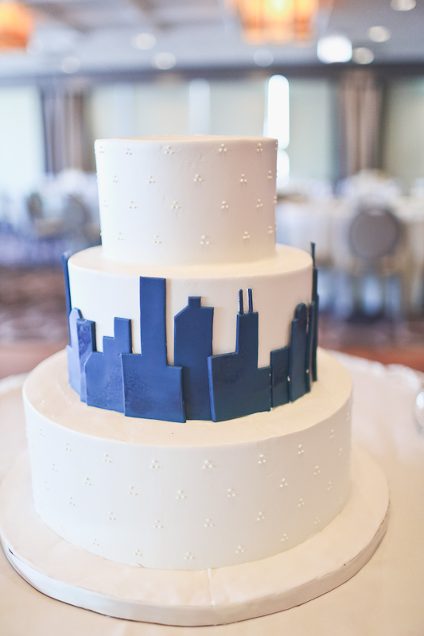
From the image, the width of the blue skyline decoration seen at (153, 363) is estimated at 4.9 centimetres.
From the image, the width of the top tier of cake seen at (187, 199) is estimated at 15.4 centimetres.
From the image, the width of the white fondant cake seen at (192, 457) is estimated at 26.9 centimetres.
